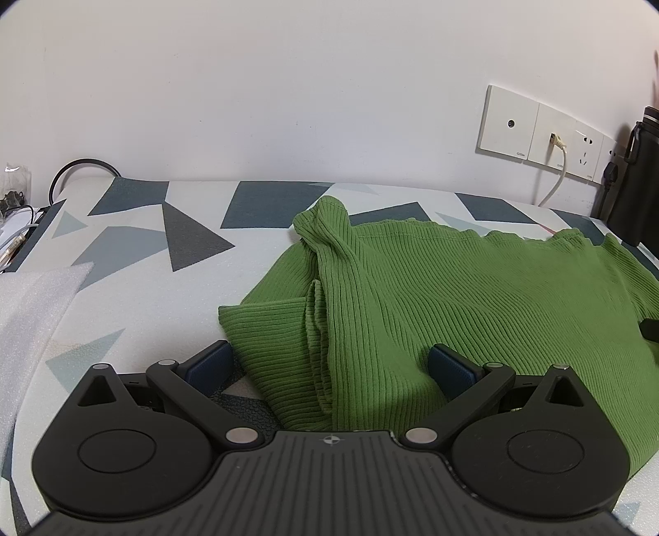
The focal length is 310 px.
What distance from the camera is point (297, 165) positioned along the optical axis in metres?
0.354

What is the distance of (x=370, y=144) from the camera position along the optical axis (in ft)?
1.127

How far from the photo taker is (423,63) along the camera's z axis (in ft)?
0.927

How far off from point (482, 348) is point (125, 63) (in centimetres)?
45.6

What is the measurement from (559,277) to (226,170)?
37.6cm

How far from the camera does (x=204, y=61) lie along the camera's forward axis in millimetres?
265

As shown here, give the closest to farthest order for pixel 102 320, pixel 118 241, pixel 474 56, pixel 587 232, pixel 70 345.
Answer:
pixel 70 345
pixel 102 320
pixel 118 241
pixel 474 56
pixel 587 232

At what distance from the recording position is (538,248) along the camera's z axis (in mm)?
238

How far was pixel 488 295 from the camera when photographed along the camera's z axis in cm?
18.4

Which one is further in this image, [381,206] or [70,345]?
[381,206]

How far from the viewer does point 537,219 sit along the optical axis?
13.42 inches

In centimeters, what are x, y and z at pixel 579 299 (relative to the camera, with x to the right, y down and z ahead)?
(20.1, 2.2, 18.6)

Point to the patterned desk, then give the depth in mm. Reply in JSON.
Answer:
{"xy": [136, 289], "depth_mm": 189}

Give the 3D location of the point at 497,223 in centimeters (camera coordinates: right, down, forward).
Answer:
(19.2, -5.7, 31.2)

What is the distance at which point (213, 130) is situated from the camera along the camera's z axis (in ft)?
1.045

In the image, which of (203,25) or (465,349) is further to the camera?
(203,25)

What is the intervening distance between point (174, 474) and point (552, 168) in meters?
0.524

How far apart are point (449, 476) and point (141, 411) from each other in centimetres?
7.1
